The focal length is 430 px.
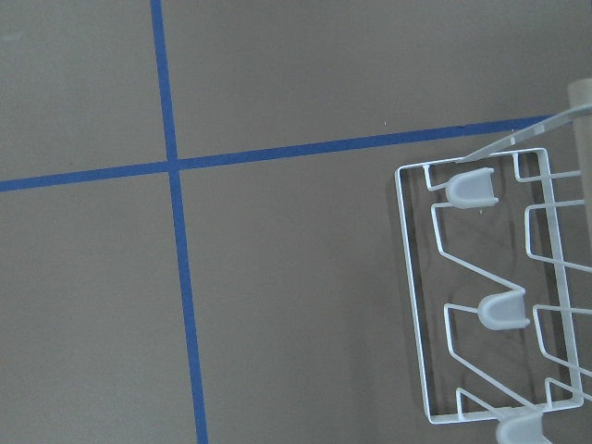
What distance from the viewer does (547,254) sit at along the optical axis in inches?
15.06

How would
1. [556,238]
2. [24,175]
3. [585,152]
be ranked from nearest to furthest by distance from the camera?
[585,152] < [556,238] < [24,175]

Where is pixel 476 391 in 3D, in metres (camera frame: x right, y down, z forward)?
(0.163, 0.152, 0.387)

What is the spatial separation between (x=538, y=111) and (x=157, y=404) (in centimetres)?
44.0

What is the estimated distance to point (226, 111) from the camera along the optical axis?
0.401 metres

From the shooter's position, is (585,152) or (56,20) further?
(56,20)

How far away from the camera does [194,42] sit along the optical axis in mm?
403

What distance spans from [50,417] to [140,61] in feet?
1.138

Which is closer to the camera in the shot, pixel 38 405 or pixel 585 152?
pixel 585 152

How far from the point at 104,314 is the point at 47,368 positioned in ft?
0.248

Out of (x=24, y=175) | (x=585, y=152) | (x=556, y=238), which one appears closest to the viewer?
(x=585, y=152)

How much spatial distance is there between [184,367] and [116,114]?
0.808 feet

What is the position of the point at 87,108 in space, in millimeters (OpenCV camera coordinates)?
(-198, -109, 407)

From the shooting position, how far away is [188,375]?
0.397 m

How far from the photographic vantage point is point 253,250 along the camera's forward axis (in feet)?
1.300

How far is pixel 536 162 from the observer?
383mm

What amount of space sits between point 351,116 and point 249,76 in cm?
10.2

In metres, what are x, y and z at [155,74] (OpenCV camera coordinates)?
(-0.132, -0.141, 0.405)

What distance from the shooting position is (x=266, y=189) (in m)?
0.397

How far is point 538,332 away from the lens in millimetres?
379

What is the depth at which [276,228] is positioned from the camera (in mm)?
396

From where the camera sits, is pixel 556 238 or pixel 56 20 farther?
pixel 56 20

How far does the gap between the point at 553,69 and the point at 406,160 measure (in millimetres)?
156
